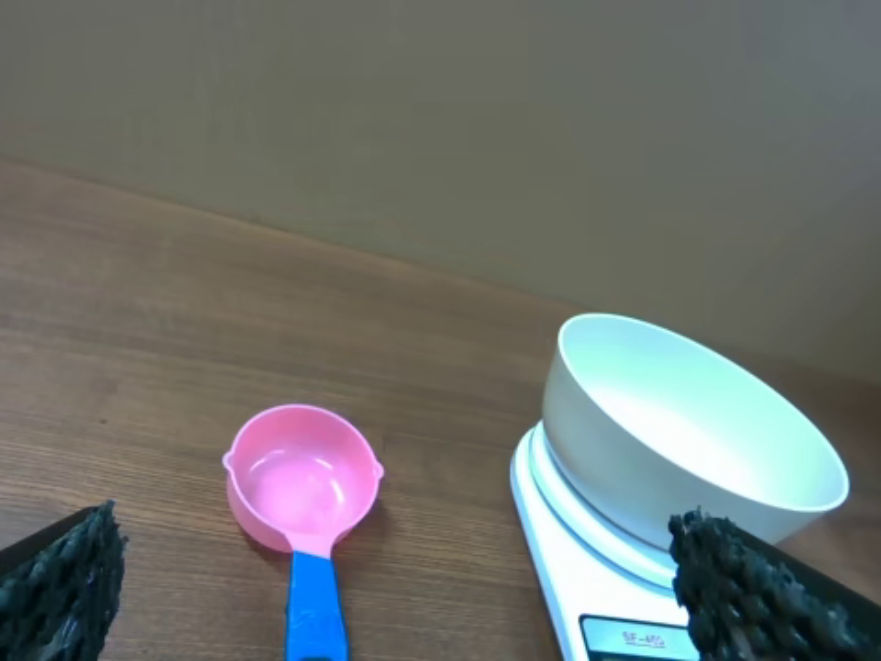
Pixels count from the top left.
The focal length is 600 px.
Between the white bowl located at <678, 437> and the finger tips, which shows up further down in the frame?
The finger tips.
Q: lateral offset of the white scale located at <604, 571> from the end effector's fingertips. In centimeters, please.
10.0 cm right.
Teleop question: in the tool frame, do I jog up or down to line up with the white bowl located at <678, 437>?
Down.
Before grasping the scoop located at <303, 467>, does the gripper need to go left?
Yes.
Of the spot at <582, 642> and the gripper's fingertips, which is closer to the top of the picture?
The gripper's fingertips.
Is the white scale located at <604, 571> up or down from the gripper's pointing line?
Down.
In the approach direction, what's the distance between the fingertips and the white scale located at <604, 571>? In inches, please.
5.9 in.
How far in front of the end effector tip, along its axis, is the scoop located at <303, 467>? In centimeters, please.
18.8 cm.
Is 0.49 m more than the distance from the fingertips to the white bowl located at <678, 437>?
Yes.
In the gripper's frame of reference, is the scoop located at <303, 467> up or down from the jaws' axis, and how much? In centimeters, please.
13.7 cm down.
